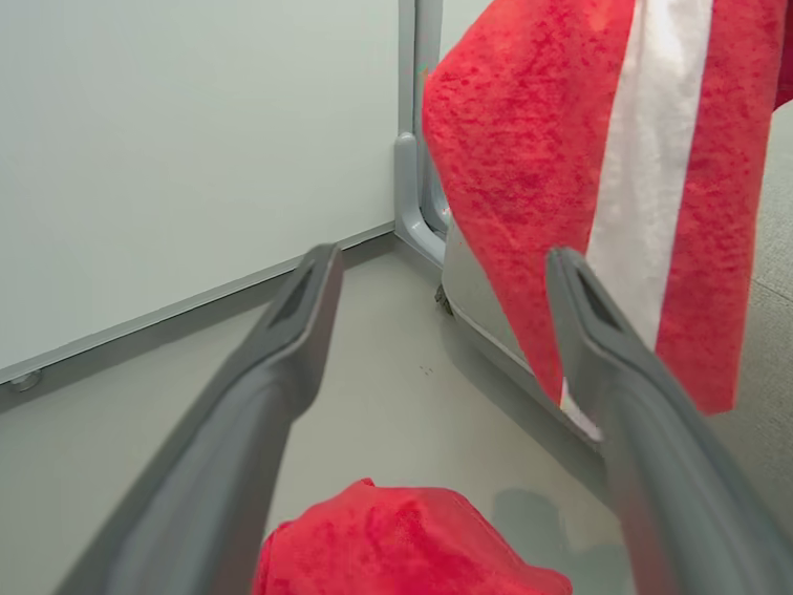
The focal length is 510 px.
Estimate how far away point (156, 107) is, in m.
0.608
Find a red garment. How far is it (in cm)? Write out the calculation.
Pixel: (607, 89)
Edges: (444, 60), (760, 183)
Apparent size = sqrt((760 - 444)**2 + (183 - 60)**2) = 339 px
Real size ~ 14.2 cm
Distance = focal length * real size / apparent size = 510 * 14.2 / 339 = 21.4 cm
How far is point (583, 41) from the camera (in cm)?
20.6
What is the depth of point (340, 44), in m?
0.712
